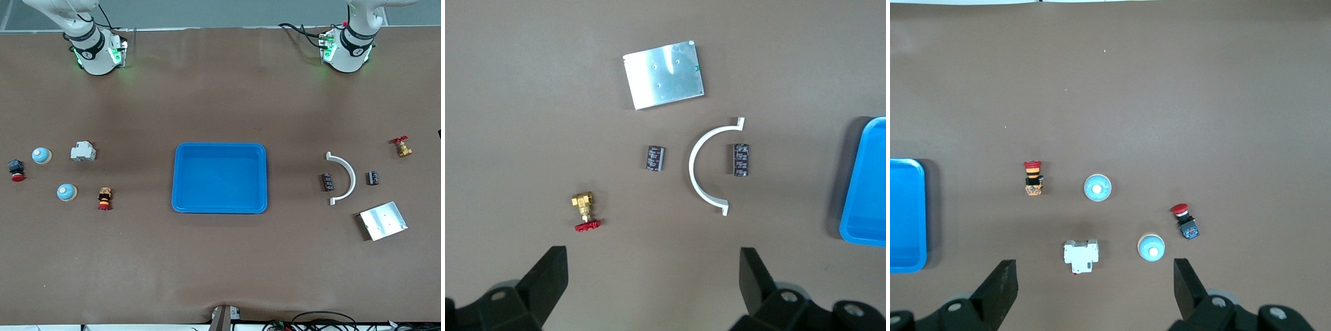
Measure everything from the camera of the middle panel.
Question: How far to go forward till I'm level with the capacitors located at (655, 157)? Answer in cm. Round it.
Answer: About 41 cm

